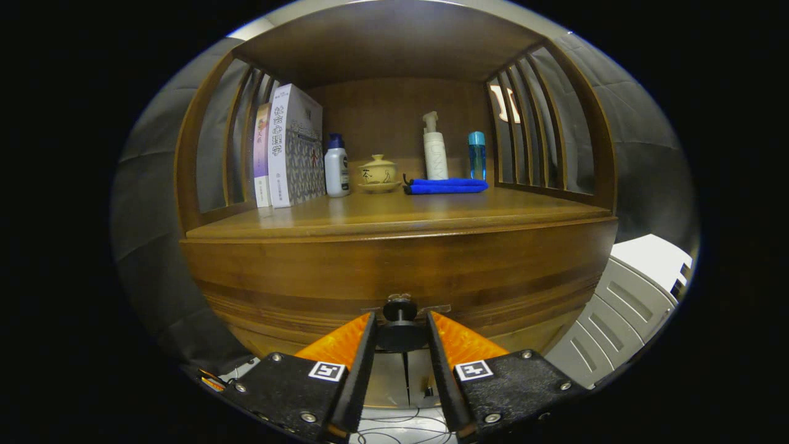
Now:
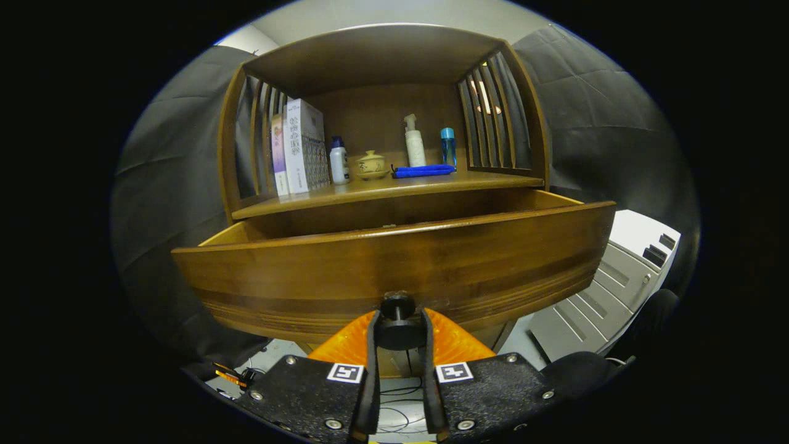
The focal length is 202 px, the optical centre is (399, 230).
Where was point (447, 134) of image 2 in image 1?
[477, 140]
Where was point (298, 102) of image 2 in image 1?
[288, 88]
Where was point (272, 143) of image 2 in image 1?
[254, 140]
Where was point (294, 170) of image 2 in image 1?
[274, 176]
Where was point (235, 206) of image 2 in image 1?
[193, 223]
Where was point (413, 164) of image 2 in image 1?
[432, 175]
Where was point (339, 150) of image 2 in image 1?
[337, 152]
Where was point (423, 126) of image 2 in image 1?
[446, 128]
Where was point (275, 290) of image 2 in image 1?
moved
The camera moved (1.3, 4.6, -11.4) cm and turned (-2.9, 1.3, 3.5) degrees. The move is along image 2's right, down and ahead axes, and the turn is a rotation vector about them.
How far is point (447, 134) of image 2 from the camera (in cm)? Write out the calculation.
Same point in image 1: (477, 140)
Lens distortion: too large to triangulate
Depth: about 44.9 cm
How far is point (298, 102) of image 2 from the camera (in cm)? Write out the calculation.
Same point in image 1: (288, 88)
Lens distortion: too large to triangulate
Depth: about 30.6 cm
